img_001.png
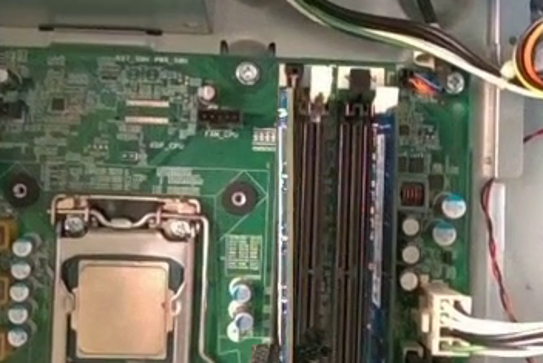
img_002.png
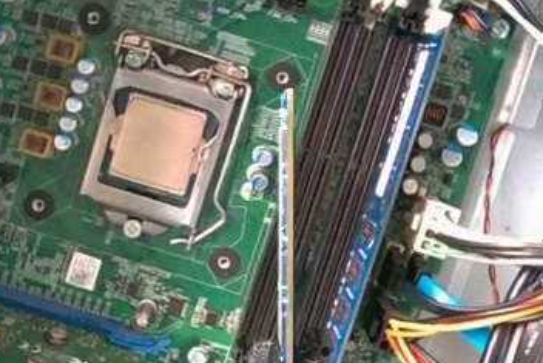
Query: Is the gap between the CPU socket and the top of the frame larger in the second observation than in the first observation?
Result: no
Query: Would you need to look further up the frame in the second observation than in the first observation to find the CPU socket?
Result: yes
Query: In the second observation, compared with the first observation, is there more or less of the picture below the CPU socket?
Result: more
